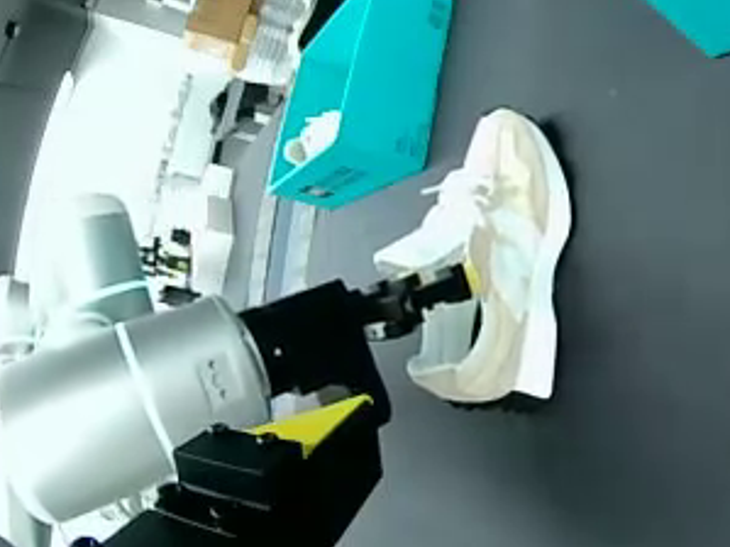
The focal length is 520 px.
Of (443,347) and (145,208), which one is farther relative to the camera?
(145,208)

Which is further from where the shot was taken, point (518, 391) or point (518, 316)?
point (518, 391)

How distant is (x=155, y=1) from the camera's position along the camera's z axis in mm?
4494

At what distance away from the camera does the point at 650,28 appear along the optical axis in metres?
0.369

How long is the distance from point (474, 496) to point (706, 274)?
34.7 centimetres

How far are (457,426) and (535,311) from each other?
0.198 meters

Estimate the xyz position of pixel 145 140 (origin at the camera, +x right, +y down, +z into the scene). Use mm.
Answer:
(-2262, -1169, 4638)

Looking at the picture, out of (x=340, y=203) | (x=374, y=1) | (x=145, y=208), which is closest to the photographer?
(x=374, y=1)

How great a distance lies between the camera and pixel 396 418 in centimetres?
68.3

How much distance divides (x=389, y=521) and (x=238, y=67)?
9.022ft

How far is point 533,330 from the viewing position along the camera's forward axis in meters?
0.423

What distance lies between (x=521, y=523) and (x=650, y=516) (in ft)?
0.506

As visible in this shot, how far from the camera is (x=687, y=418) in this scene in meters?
0.302

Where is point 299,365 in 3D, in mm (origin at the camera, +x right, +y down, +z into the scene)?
(-46, 60, 339)

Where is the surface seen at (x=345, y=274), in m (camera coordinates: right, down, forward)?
(-0.035, 0.002, 0.908)

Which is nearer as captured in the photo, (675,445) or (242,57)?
(675,445)

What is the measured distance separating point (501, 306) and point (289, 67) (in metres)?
2.784

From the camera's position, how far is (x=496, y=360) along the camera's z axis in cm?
41.4

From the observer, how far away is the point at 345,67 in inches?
40.22

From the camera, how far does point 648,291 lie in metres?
0.348

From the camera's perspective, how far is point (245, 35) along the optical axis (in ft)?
8.906

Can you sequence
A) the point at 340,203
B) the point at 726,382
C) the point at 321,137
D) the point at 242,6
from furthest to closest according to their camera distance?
the point at 242,6, the point at 340,203, the point at 321,137, the point at 726,382

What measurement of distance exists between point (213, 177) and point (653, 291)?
252.4 cm
